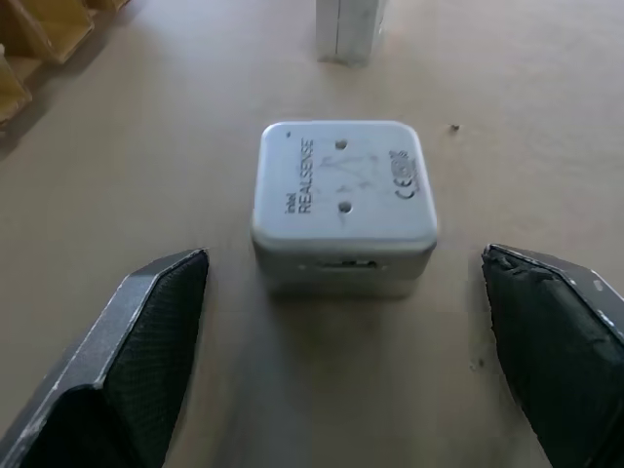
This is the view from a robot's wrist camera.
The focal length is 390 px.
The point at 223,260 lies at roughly 0.107 metres from the camera.
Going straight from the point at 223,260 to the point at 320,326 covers 0.032 metres.
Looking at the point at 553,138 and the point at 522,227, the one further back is the point at 553,138.
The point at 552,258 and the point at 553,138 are 0.079 metres apart.
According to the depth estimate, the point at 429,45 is 0.170 metres from the camera.
